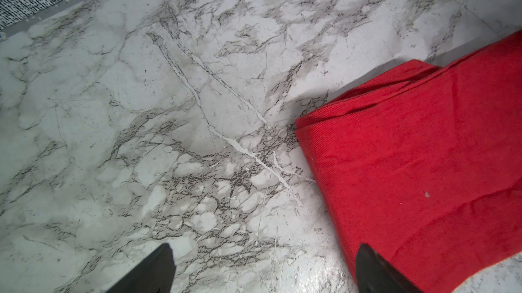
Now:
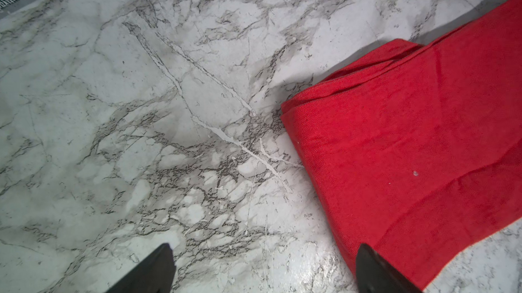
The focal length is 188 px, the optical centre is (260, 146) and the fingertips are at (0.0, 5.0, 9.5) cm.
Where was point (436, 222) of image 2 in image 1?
[447, 245]
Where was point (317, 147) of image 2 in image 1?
[331, 165]
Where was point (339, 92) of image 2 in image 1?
[355, 111]
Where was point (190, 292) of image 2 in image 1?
out of view
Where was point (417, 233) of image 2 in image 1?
[427, 255]
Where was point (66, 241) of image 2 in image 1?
[84, 241]
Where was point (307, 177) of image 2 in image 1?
[318, 192]
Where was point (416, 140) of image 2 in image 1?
[429, 162]
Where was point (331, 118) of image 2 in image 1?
[346, 137]
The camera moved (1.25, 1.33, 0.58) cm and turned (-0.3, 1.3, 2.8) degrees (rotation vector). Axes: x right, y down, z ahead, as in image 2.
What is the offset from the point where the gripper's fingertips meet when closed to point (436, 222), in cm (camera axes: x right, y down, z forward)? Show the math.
Match in image 1: (447, 245)
Lens distortion: small, but non-square pixels can throw off triangulation
Depth by eye ≈ 22.3 cm
Right of the camera ≈ 21.0 cm
Down from the camera ≈ 8.5 cm
Offset = (right, down, depth) - fingertips = (21.0, 8.5, 22.3) - (0.0, 5.0, 9.5) = (21.0, 3.5, 12.8) cm
Between the fingers? no
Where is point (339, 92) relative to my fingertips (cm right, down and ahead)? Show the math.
Match in image 1: (355, 111)
Lens distortion: small, but non-square pixels can throw off triangulation
Depth by eye ≈ 21.9 cm
Right of the camera ≈ 9.3 cm
Down from the camera ≈ -5.9 cm
Offset = (right, down, depth) - fingertips = (9.3, -5.9, 21.9) - (0.0, 5.0, 9.5) = (9.3, -10.9, 12.4) cm
Between the fingers? no
